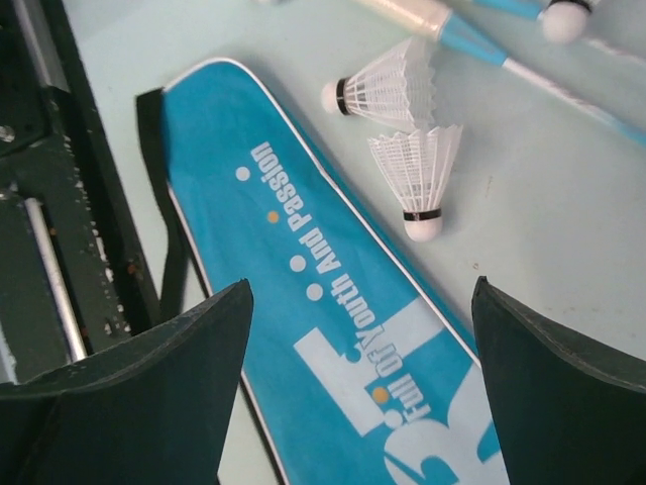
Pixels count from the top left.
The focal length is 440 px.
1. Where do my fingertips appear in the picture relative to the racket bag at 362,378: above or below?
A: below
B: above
B
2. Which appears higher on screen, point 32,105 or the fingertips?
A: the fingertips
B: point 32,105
B
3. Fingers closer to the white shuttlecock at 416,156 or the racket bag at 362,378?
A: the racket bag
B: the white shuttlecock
B
